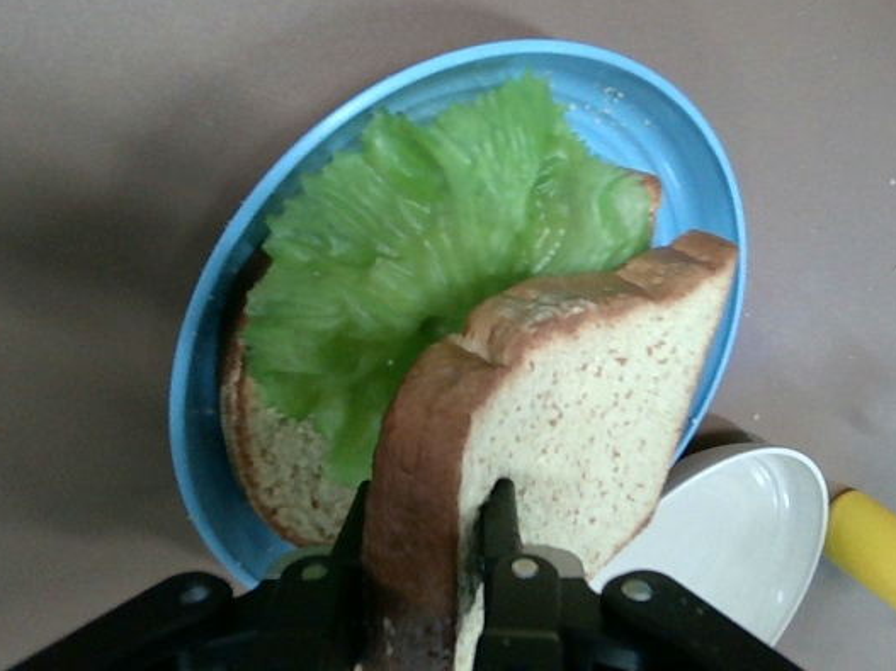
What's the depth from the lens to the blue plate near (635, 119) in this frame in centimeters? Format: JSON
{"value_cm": 20.8}

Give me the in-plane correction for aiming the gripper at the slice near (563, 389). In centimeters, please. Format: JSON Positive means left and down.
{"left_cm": -2.9, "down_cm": -3.8}

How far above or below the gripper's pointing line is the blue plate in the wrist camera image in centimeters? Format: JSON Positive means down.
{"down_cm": -10.6}

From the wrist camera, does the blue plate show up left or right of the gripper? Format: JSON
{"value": "right"}

